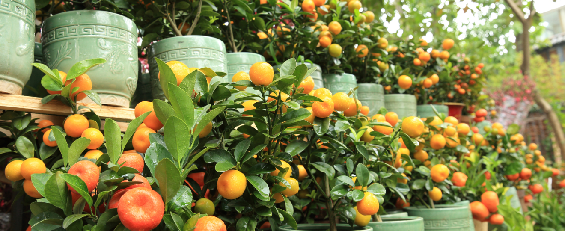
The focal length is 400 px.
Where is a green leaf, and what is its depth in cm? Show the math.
Location: (168, 179)
Opposite edges: (165, 158), (170, 200)
Size in pixels = √((170 − 165)² + (200 − 158)²) = 42 px
Actual size ≈ 6.1 cm
Distance from the camera = focal length × actual size ÷ size in pixels = 400 × 6.1 ÷ 42 = 58.1 cm
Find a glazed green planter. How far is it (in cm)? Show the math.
Location: (95, 44)
Opposite edges: (49, 17), (136, 82)
Size in pixels = √((136 − 49)² + (82 − 17)²) = 109 px
Actual size ≈ 26.6 cm
Distance from the camera = focal length × actual size ÷ size in pixels = 400 × 26.6 ÷ 109 = 97.6 cm
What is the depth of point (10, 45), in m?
0.826
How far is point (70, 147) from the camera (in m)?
0.689
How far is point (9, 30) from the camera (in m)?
0.825
